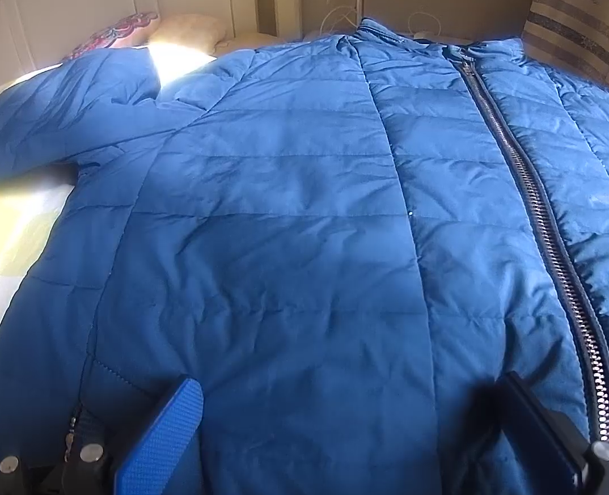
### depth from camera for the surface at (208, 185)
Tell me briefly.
It's about 17.2 cm away.

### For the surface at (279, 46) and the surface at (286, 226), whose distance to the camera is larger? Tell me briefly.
The surface at (279, 46) is farther.

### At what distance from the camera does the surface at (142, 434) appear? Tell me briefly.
7.0 cm or so.

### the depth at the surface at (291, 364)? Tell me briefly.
10.2 cm from the camera.

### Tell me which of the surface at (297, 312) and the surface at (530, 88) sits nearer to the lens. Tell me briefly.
It looks like the surface at (297, 312) is nearer.

